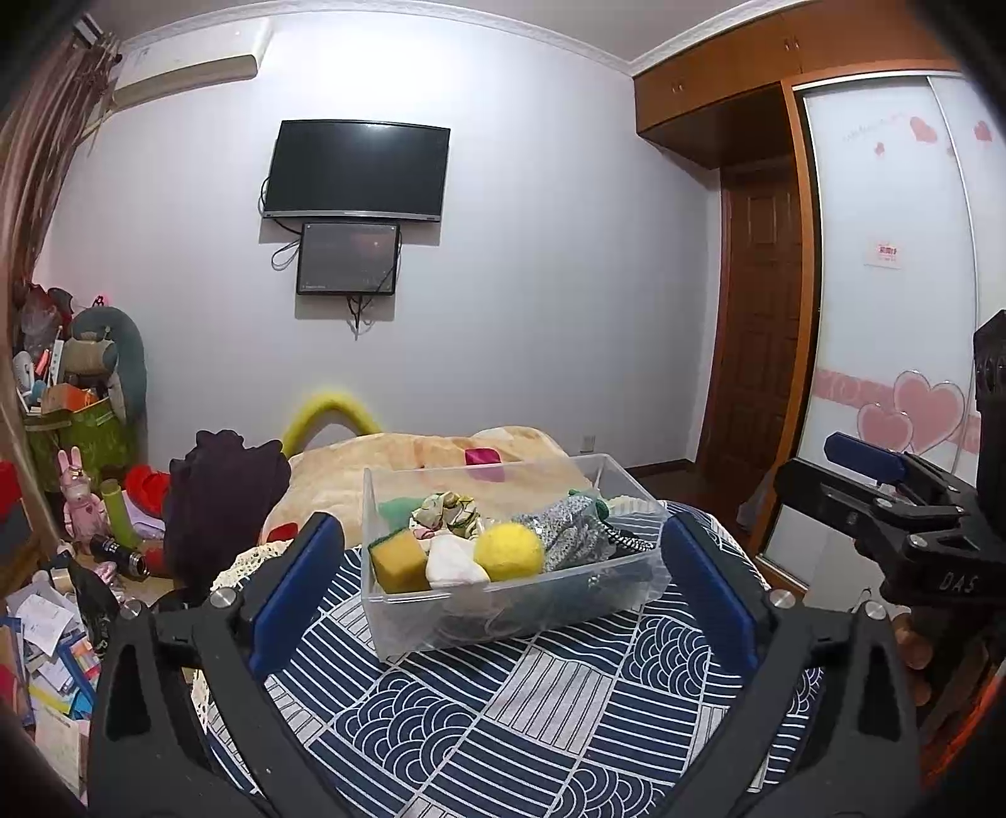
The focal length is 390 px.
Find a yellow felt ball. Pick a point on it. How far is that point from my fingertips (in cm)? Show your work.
Where the fingertips would meet: pixel (502, 507), depth ≈ 13.1 cm
Yellow felt ball: pixel (508, 551), depth ≈ 24.1 cm
Forward = object depth − fingertip depth = 24.1 − 13.1 = 11.0 cm
Right of the fingertips ≈ 0.3 cm
Down from the fingertips ≈ 6.0 cm
Total distance = √(forward² + right² + down²) = √(11.0² + 0.3² + 6.0²) = 12.5 cm
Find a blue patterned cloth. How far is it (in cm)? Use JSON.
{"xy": [535, 711], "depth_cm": 20.3}
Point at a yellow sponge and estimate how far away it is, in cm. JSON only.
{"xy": [398, 562], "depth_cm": 22.7}
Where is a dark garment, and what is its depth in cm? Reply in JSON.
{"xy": [221, 491], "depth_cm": 59.5}
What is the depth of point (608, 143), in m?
1.65
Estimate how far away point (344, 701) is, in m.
0.19
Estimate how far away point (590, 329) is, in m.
1.88
